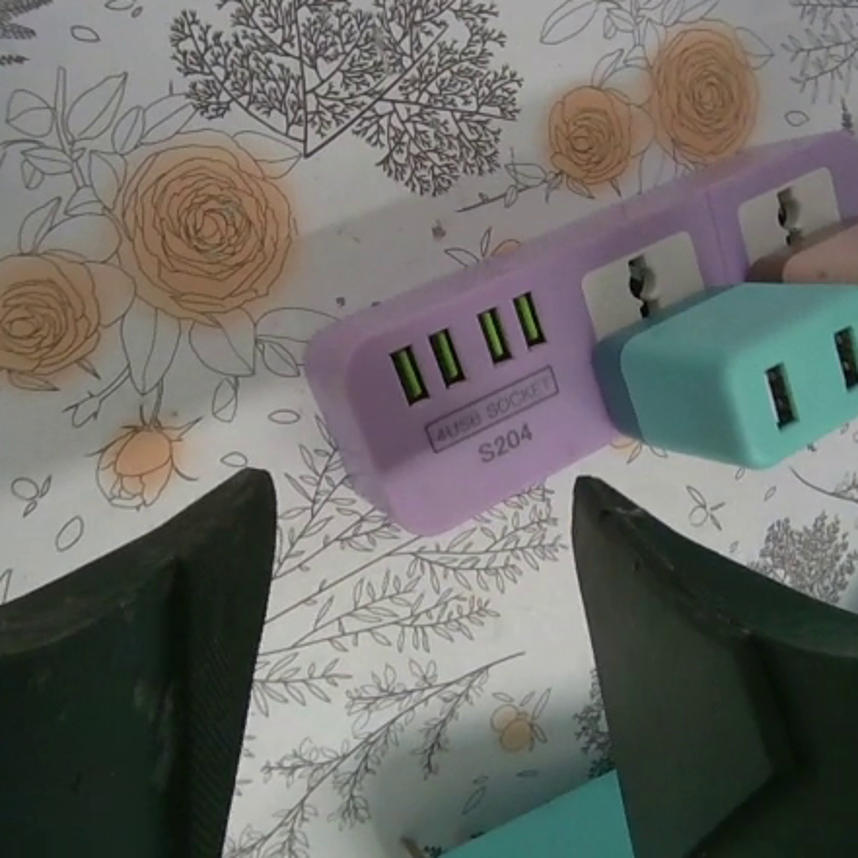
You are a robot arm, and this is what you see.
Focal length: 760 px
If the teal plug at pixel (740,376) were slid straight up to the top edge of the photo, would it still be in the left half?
no
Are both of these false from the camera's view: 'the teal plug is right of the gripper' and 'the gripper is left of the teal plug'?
no
